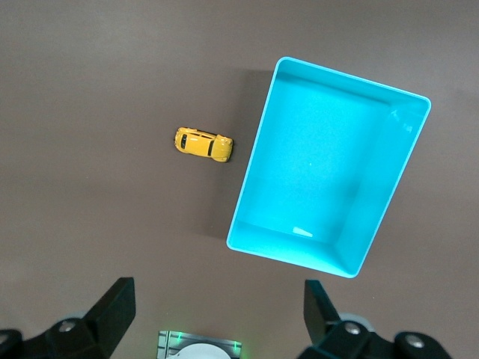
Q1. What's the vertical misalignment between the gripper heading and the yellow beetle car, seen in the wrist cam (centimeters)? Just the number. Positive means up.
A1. 8.8

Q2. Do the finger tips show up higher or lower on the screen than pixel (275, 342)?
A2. higher

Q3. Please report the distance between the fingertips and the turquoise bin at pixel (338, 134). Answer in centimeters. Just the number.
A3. 44.4

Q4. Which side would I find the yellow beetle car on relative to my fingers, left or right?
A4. left

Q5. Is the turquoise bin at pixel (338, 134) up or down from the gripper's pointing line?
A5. up

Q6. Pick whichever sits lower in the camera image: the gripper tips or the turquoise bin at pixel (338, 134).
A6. the gripper tips

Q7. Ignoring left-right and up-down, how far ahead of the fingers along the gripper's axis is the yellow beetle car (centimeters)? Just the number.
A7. 37.2

